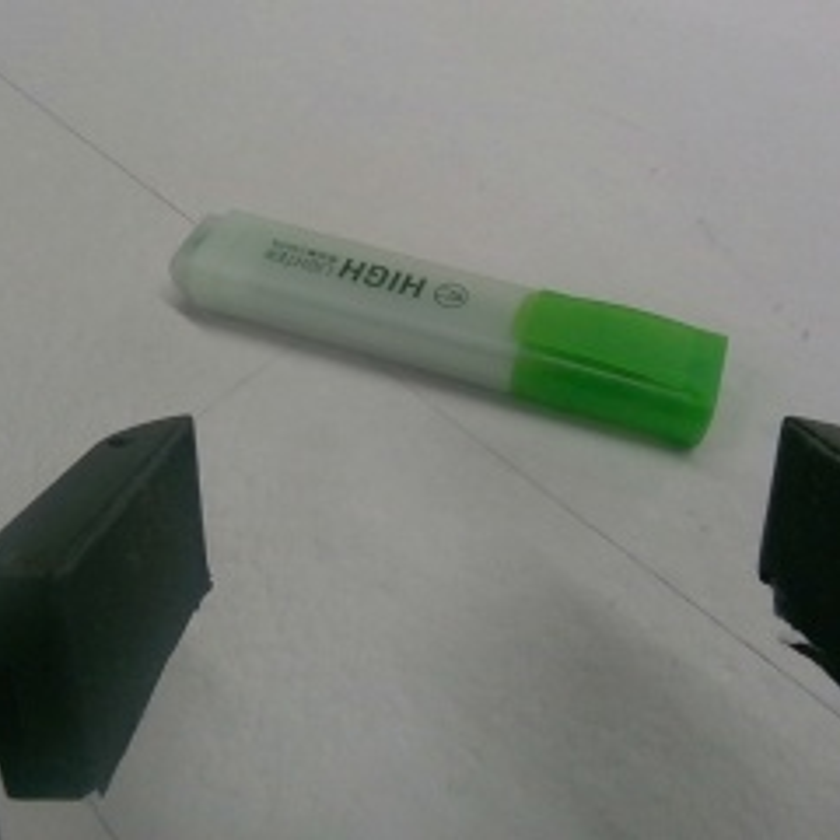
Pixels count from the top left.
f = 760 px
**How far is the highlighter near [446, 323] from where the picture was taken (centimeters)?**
15.5 centimeters.

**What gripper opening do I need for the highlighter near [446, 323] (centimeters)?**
2.2 centimeters.

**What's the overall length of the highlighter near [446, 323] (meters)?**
0.118 meters.

